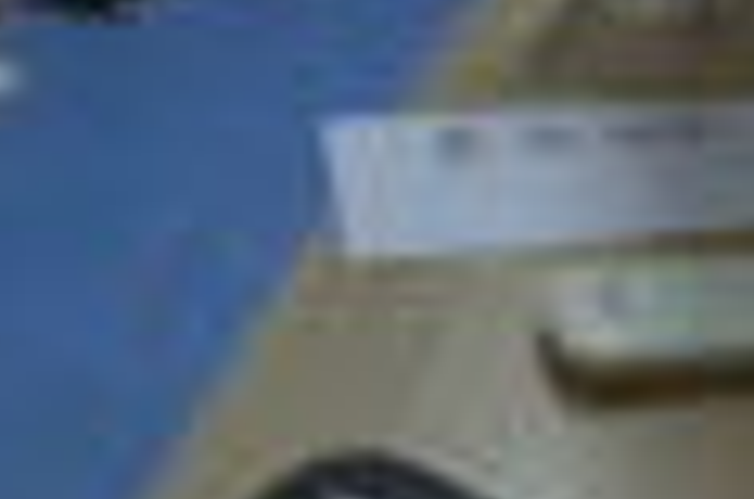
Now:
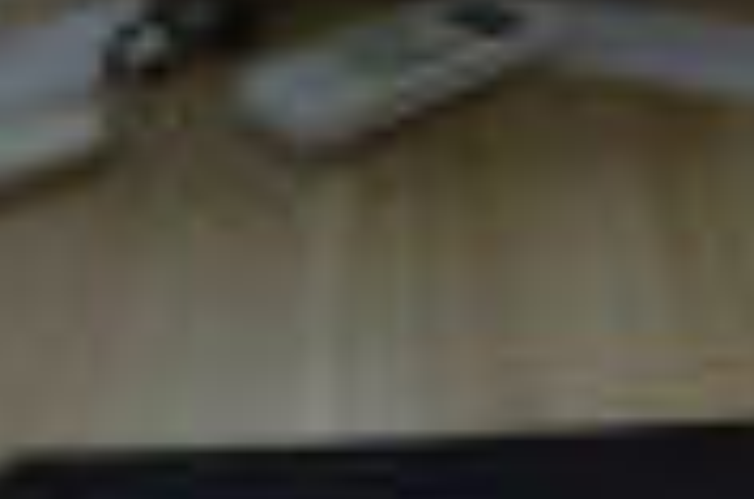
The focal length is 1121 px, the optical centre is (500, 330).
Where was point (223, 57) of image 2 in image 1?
out of view
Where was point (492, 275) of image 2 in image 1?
out of view
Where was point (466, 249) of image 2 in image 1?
out of view
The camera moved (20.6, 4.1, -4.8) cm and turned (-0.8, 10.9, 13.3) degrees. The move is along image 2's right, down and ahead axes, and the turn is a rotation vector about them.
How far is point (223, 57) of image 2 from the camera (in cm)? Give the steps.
Same point in image 1: out of view, so can't triangulate
Estimated depth ≈ 45.8 cm
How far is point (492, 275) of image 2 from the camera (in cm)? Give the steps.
Same point in image 1: out of view, so can't triangulate
Estimated depth ≈ 33.3 cm
